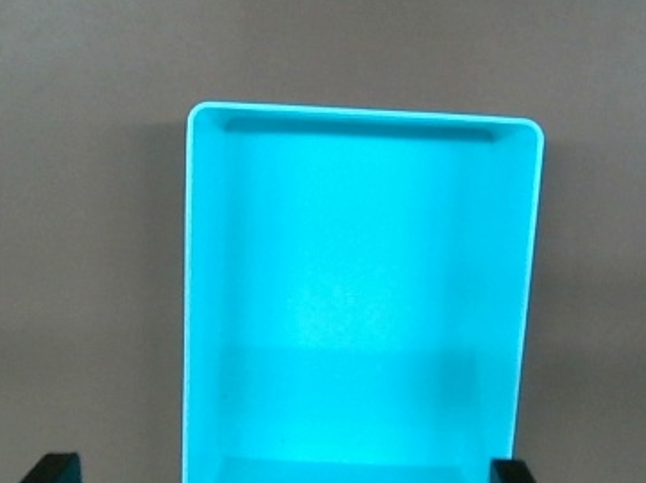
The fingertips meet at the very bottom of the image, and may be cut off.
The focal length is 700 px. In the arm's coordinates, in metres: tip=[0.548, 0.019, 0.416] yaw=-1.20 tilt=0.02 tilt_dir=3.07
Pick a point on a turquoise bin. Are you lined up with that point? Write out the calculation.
Turquoise bin: pixel (358, 240)
Going straight down, the gripper lands at: (323, 232)
Gap right in the image ≈ 0.028 m
Gap up in the image ≈ -0.006 m
Image right, in the arm's axes = (cos(yaw), sin(yaw)) = (cos(-1.20), sin(-1.20)) = (0.362, -0.932)
Image up, in the arm's axes = (-sin(yaw), cos(yaw)) = (0.932, 0.362)
Move = gap right · image right + gap up · image up = 0.028 · (0.362, -0.932) + (-0.006) · (0.932, 0.362) = (0.005, -0.028) m
New position = tip + move = (0.548, 0.019) + (0.005, -0.028) = (0.553, -0.009) m
Distance to move = √(0.005² + (-0.028)²) = 0.028 m
Lined up (within 0.02 m)? 0.028 ≥ 0.02, so no
